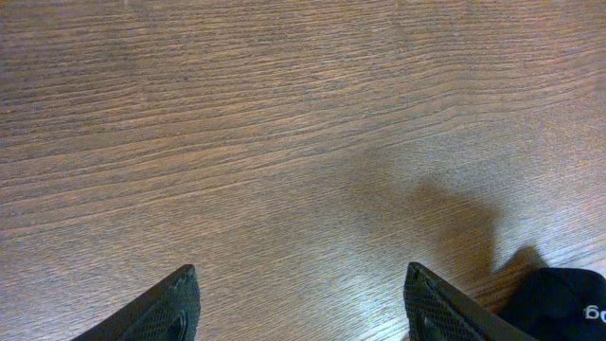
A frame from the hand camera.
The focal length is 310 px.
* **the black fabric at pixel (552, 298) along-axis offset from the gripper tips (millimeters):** 104
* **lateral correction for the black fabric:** right
